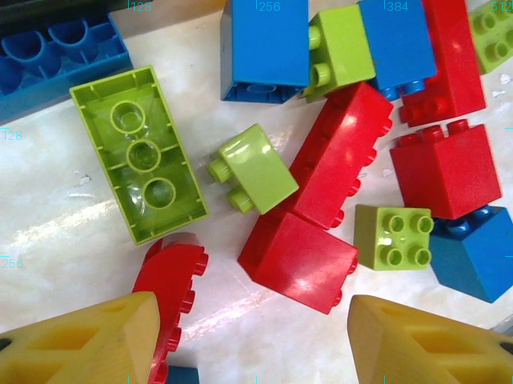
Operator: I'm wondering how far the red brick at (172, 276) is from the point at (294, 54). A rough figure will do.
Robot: It's about 10 cm.
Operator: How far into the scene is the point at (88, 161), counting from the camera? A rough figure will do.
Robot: About 14 cm from the camera.
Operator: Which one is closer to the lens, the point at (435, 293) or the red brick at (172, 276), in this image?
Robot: The closer one is the red brick at (172, 276).
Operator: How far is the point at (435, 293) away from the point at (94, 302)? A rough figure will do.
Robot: Approximately 19 cm.
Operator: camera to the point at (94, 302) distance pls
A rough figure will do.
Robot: Looks like 14 cm.
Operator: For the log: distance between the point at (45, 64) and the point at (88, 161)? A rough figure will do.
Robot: That's roughly 4 cm.
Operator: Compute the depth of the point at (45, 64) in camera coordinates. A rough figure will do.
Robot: That's 12 cm.
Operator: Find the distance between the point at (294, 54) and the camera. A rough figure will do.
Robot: Depth: 13 cm.
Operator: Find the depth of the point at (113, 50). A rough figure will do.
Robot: Looks like 12 cm.
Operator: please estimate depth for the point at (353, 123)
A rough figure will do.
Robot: About 13 cm from the camera.
